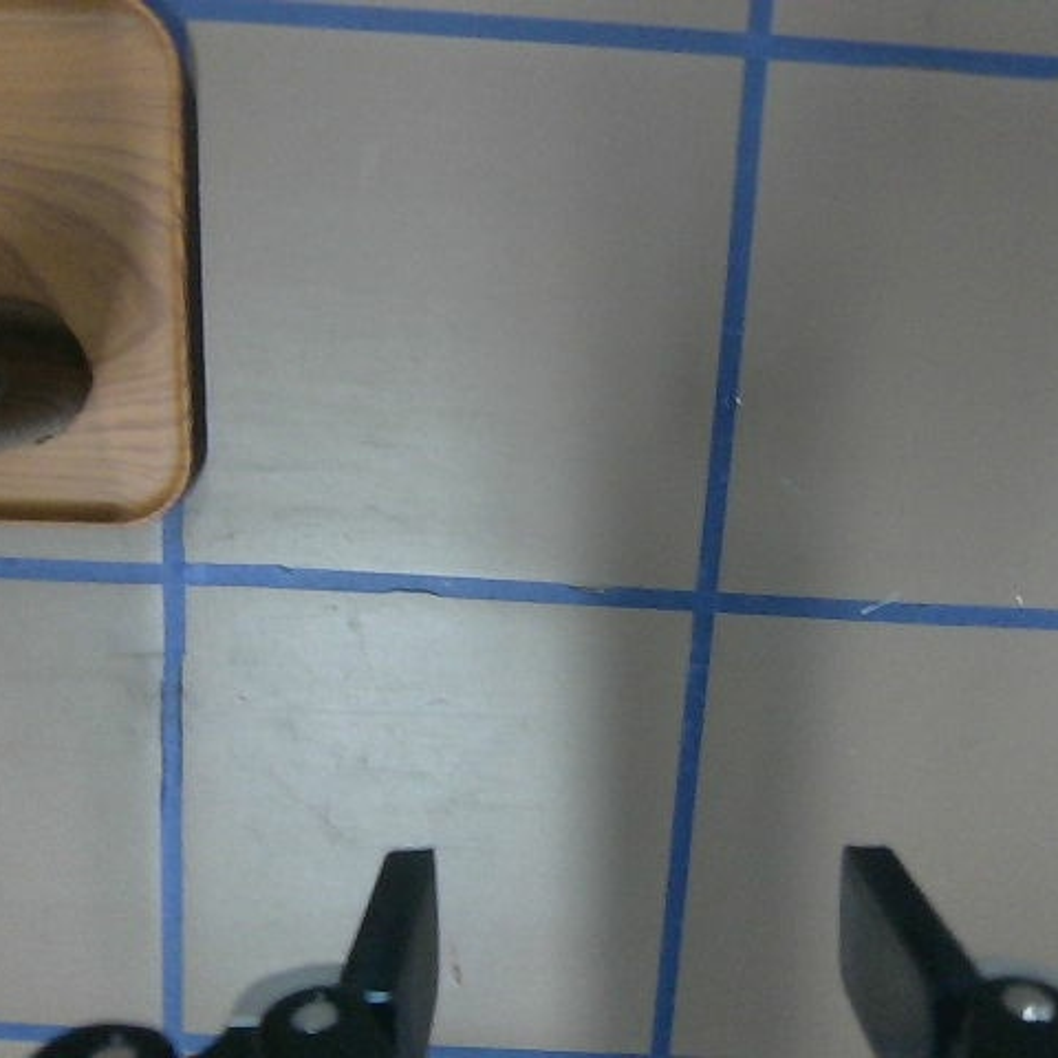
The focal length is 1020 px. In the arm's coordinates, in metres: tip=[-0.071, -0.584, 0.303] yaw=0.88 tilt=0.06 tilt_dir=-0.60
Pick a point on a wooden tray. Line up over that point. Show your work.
Wooden tray: at (18, 155)
Spot straight below the gripper: (580, 546)
Gap right in the image ≈ -0.234 m
Gap up in the image ≈ 0.170 m
Image right, in the arm's axes = (cos(yaw), sin(yaw)) = (cos(0.88), sin(0.88)) = (0.637, 0.771)
Image up, in the arm's axes = (-sin(yaw), cos(yaw)) = (-0.771, 0.637)
Move = gap right × image right + gap up × image up = -0.234 × (0.637, 0.771) + 0.170 × (-0.771, 0.637) = (-0.280, -0.072) m
New position = tip + move = (-0.071, -0.584) + (-0.280, -0.072) = (-0.351, -0.656) m
Length of the move = √((-0.280)² + (-0.072)²) = 0.289 m
Lined up before the move (within 0.02 m)? 0.289 ≥ 0.02, so no
